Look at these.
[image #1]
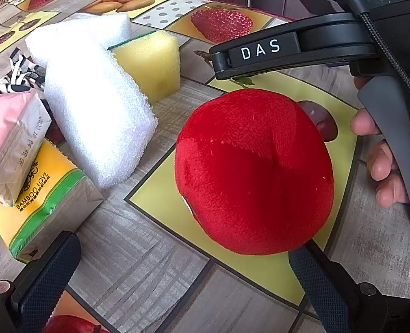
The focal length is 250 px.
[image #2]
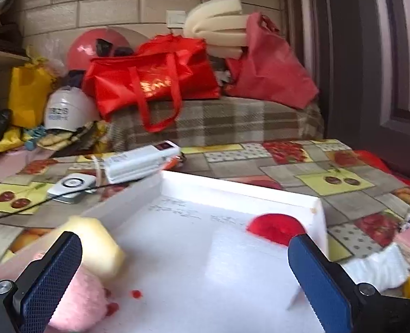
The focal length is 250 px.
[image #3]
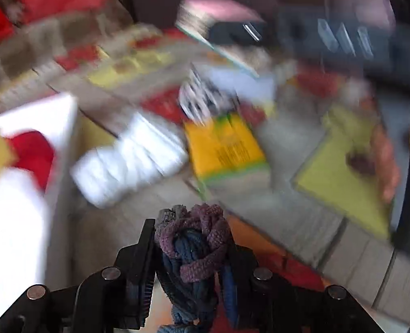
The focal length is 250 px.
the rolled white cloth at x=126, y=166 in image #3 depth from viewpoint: 18.3 centimetres.
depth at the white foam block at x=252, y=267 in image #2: 23.5 centimetres.
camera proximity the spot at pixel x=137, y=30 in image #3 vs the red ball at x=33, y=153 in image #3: The red ball at x=33, y=153 in image #3.
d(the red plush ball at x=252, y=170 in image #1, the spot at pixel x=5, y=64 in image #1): 30.3 centimetres.
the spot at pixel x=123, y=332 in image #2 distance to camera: 15.6 centimetres.
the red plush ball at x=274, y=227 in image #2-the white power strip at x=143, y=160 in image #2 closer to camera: The red plush ball.
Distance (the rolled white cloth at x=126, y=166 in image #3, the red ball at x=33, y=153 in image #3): 8.3 centimetres.
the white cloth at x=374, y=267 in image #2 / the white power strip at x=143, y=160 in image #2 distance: 40.3 centimetres.
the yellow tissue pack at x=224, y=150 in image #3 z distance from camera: 18.7 centimetres.
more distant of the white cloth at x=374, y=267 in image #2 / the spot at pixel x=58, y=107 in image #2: The spot at pixel x=58, y=107 in image #2.
